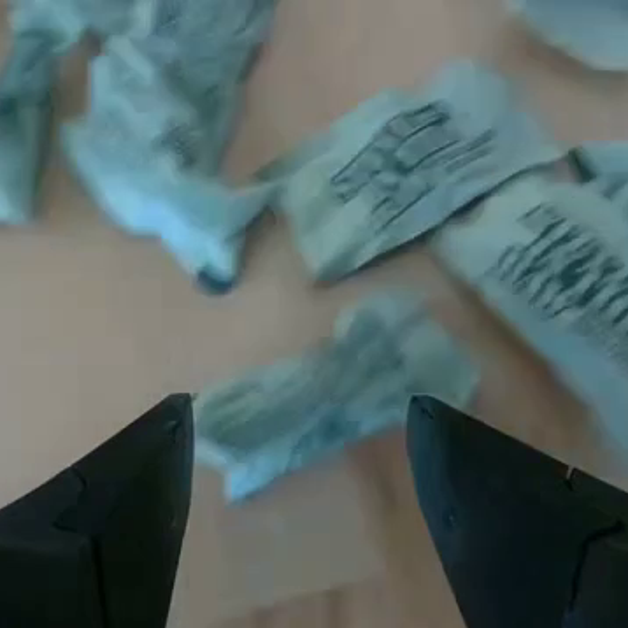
**For alignment with the packet @ (430, 146), how should the TCP move sideways and vertically in the tool frame?**
right: 1.1 in, then up: 1.9 in

**Along the gripper's axis, how far is the packet @ (430, 146) ahead of the jaws?**
around 1.2 in

